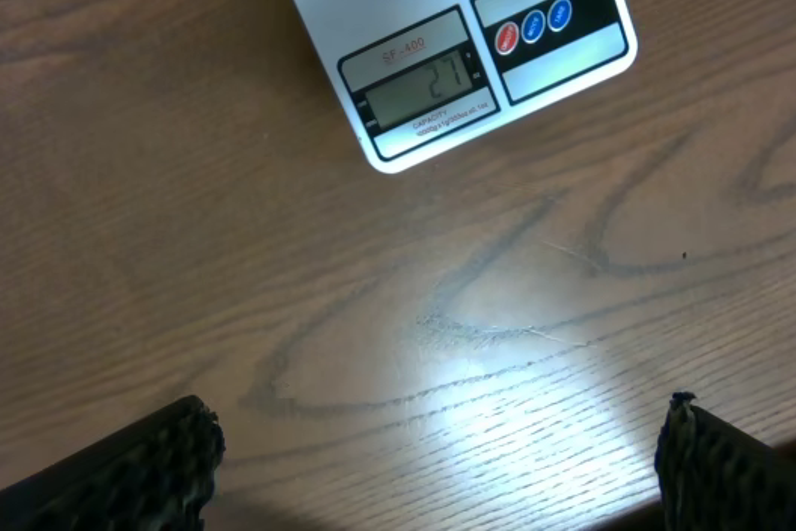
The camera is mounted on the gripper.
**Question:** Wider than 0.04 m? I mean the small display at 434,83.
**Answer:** no

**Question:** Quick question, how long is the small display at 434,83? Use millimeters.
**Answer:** ~51 mm

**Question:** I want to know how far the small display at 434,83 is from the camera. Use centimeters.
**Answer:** ~24.8 cm

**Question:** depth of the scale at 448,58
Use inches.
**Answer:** ~9.7 in

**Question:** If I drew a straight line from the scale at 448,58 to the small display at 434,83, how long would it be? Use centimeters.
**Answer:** ~1.4 cm

